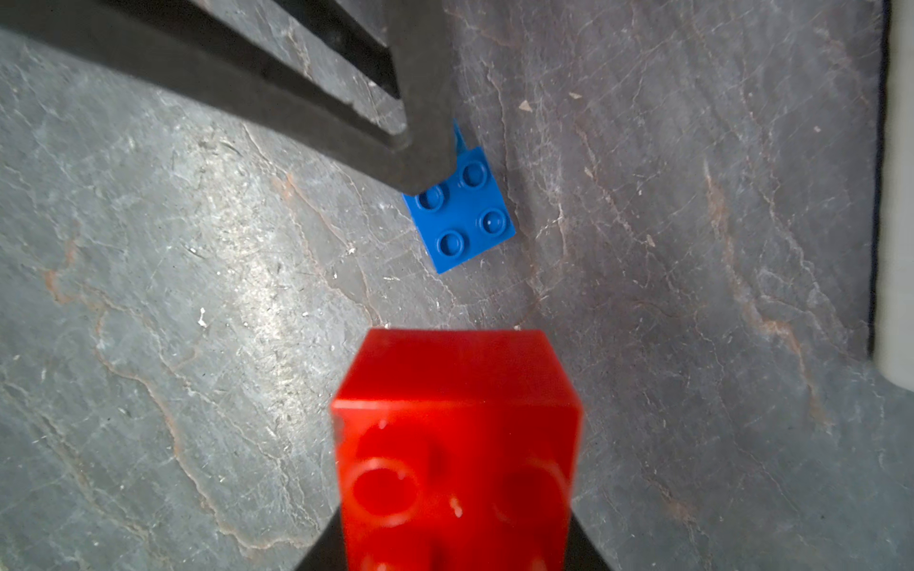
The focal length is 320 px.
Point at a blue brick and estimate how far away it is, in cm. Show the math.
Location: (461, 219)
Opposite edges: (411, 216), (493, 179)
Apparent span = sqrt((493 - 411)**2 + (216 - 179)**2) = 90 px
Physical span ~ 3.4 cm
Depth = focal length * physical span / apparent span = 320 * 3.4 / 90 = 12.1 cm
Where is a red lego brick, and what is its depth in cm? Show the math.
Location: (414, 455)
Opposite edges: (336, 450), (576, 450)
Apparent span = 576 - 336 = 240 px
Physical span ~ 4.0 cm
Depth = focal length * physical span / apparent span = 320 * 4.0 / 240 = 5.3 cm
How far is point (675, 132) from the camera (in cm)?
15.7
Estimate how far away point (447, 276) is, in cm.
15.2
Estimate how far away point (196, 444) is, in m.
0.148
